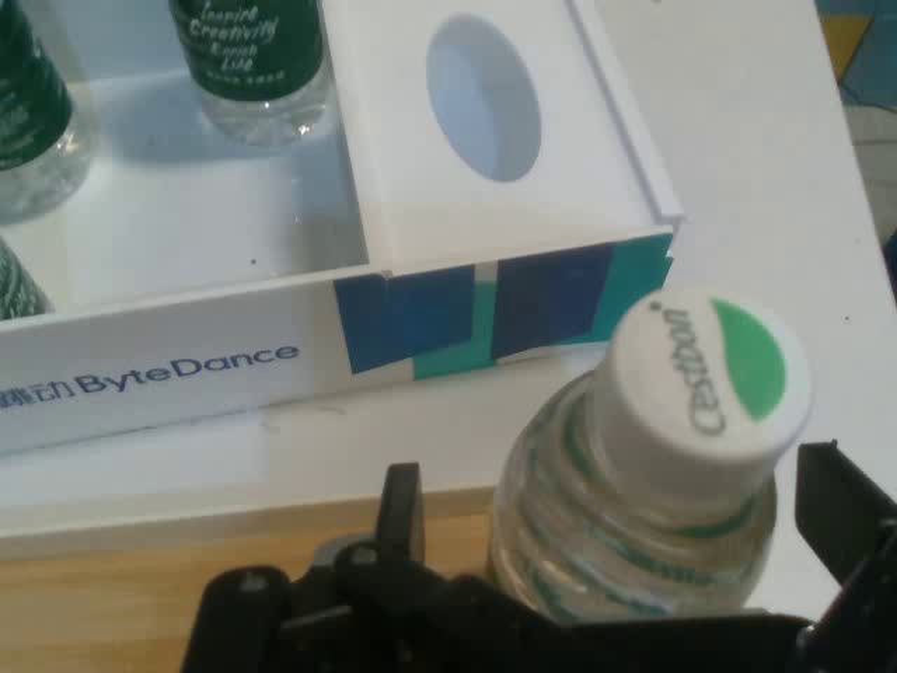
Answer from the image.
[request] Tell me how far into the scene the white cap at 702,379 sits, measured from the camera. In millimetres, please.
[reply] around 129 millimetres
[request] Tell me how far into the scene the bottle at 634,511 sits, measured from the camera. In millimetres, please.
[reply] around 144 millimetres
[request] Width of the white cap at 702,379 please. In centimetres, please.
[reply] around 2.9 centimetres
